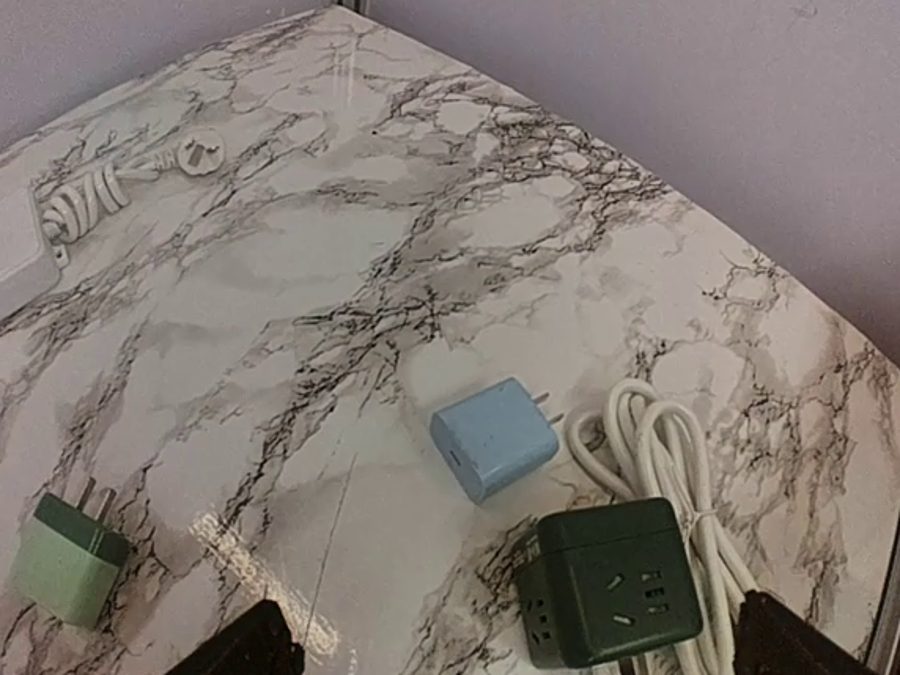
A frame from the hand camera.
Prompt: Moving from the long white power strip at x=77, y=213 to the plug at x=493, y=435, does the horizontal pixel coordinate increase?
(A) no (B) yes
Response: B

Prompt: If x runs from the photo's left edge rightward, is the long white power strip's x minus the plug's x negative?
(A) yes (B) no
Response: A

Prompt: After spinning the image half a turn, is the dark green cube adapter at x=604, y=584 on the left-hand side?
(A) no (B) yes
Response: B

